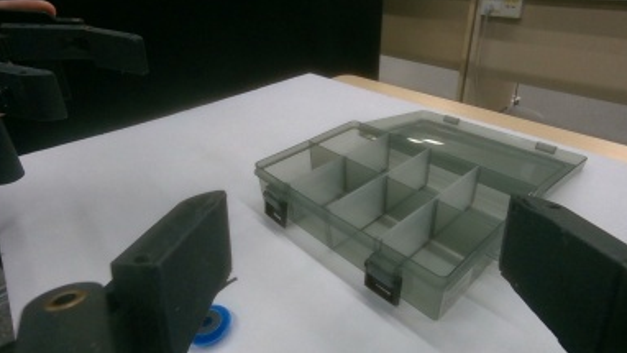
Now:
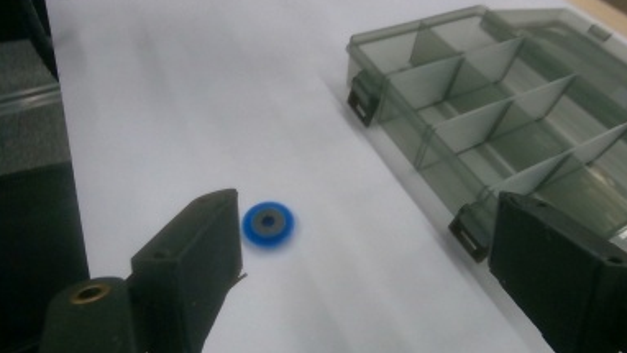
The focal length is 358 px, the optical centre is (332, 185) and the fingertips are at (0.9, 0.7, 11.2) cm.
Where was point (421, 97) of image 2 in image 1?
[324, 194]
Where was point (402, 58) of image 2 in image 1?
[304, 170]
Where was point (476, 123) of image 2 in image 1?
[367, 199]
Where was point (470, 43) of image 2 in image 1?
[354, 148]
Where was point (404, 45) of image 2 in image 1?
[302, 160]
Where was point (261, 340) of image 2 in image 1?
out of view
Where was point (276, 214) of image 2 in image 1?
[213, 314]
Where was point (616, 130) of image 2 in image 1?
[468, 176]
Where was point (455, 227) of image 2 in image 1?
[370, 282]
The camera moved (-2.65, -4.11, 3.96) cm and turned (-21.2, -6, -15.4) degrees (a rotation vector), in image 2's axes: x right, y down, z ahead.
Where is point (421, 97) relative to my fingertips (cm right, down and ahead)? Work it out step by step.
In image 1: (324, 194)
Lens distortion: small
Corrected for the turn = (324, 194) rotated by (21.2, 6, 15.4) degrees = (379, 60)
Parallax in x = 379 − 421 = -42 px
Pixels from centre = 379 − 332 = 47 px
Depth = (focal length × move right − pixels from centre × move ahead) ÷ parallax = (358 × (-2.65) − 47 × 3.96) ÷ (-42) = (-948.7 − 186.12) ÷ (-42) = -1134.82 ÷ (-42) = 27.0 cm
Right of the camera = (x − centre x) × depth ÷ focal length = (421 − 332) × 27.0 ÷ 358 = 6.7 cm
Down from the camera = (y − centre y) × depth ÷ focal length = (97 − 185) × 27.0 ÷ 358 = -6.6 cm
Offset = (right, down, depth) − fingertips = (6.7, -6.6, 27.0) − (0.9, 0.7, 11.2) = (5.8, -7.3, 15.8) cm
Is that point where the fingertips would close? no
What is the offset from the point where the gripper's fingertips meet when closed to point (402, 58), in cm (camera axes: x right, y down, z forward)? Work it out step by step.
In image 1: (304, 170)
Lens distortion: small
Corrected for the turn = (304, 170) rotated by (21.2, 6, 15.4) degrees = (365, 28)
Parallax in x = 365 − 402 = -37 px
Pixels from centre = 365 − 332 = 33 px
Depth = (focal length × move right − pixels from centre × move ahead) ÷ parallax = (358 × (-2.65) − 33 × 3.96) ÷ (-37) = (-948.7 − 130.68) ÷ (-37) = -1079.38 ÷ (-37) = 29.2 cm
Right of the camera = (x − centre x) × depth ÷ focal length = (402 − 332) × 29.2 ÷ 358 = 5.7 cm
Down from the camera = (y − centre y) × depth ÷ focal length = (58 − 185) × 29.2 ÷ 358 = -10.4 cm
Offset = (right, down, depth) − fingertips = (5.7, -10.4, 29.2) − (0.9, 0.7, 11.2) = (4.8, -11.1, 18.0) cm
Is that point where the fingertips would close? no
